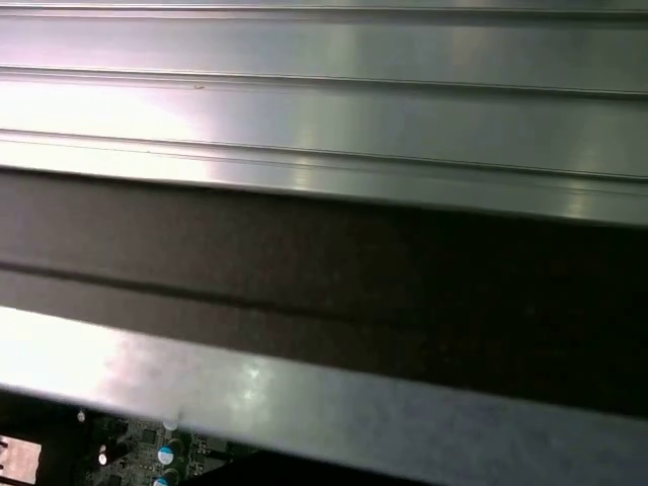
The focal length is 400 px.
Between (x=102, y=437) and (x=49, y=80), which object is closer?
(x=102, y=437)

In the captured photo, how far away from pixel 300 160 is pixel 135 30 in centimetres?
12.6

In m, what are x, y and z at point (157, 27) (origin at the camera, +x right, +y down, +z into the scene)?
(-0.093, -0.126, 0.224)

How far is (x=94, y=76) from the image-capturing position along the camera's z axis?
231 millimetres

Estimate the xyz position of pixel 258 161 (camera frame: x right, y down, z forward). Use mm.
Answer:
(-33, -47, 210)

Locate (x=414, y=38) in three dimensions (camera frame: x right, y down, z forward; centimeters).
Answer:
(4.5, -10.4, 19.5)

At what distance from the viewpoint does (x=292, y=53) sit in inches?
8.16

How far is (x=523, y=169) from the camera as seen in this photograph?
184 mm

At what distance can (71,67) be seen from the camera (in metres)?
0.23

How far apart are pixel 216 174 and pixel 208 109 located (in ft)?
0.12

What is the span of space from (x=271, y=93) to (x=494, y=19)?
0.11m

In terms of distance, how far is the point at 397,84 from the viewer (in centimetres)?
19.6

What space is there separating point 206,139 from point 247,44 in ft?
0.18

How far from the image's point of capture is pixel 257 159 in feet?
0.69

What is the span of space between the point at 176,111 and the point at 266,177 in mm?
65

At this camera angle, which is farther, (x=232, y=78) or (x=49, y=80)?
(x=49, y=80)

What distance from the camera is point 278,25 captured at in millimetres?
210

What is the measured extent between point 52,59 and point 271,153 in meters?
0.15

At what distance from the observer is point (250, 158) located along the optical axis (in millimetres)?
211

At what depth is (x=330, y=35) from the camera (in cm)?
20.4

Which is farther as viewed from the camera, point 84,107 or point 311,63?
point 84,107
